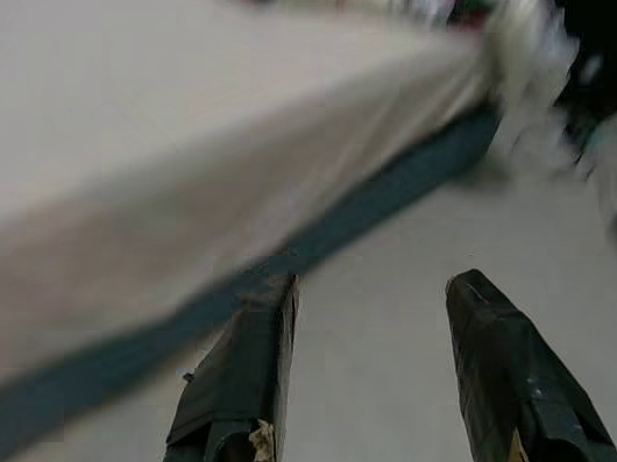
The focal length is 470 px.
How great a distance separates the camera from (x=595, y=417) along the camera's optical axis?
66 mm

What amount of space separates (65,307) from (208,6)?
1.941 ft

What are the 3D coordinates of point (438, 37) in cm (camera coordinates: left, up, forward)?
(-22.8, 34.0, 82.6)

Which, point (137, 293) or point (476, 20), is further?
point (476, 20)

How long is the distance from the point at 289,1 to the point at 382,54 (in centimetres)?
20.8

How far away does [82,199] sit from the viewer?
0.540 meters

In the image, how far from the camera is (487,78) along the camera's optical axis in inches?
36.53

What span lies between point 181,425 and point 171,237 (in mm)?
554

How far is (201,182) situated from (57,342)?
25.8cm

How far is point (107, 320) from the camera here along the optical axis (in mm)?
611

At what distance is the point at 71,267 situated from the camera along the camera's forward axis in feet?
1.767

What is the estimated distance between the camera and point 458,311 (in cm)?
9.9

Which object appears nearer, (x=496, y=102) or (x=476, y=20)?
(x=476, y=20)

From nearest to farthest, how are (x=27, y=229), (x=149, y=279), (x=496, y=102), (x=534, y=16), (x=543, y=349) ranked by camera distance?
(x=543, y=349), (x=27, y=229), (x=149, y=279), (x=534, y=16), (x=496, y=102)

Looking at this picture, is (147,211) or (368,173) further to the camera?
(368,173)

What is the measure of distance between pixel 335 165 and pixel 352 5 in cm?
30.7

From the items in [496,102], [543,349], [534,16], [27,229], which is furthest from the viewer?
[496,102]

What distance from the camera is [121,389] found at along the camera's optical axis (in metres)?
0.806

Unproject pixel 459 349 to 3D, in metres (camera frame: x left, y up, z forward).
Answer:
(-0.031, -0.025, 0.098)

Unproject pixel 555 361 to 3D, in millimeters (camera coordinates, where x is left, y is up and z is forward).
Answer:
(-39, -21, 73)

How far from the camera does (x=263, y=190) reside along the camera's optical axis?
0.654 metres

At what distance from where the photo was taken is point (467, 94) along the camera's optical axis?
0.911 metres

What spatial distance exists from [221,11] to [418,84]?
0.375m
